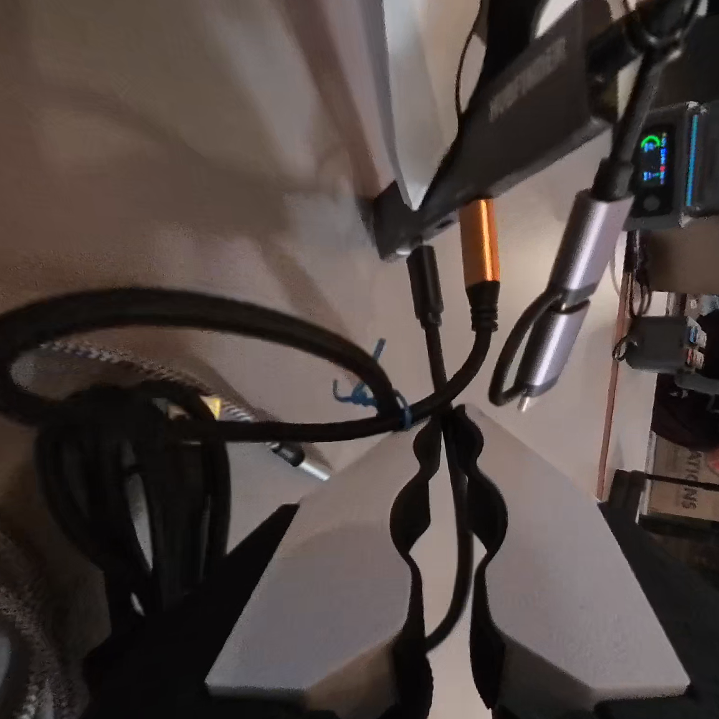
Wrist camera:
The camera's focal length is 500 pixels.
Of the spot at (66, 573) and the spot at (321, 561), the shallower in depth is the spot at (321, 561).
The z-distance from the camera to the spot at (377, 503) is 4 inches.
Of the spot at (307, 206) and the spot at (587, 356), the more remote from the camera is the spot at (587, 356).
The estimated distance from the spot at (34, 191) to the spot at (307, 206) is 3 inches.
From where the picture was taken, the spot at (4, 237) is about 5 inches away.
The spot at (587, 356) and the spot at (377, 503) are 12 inches apart.
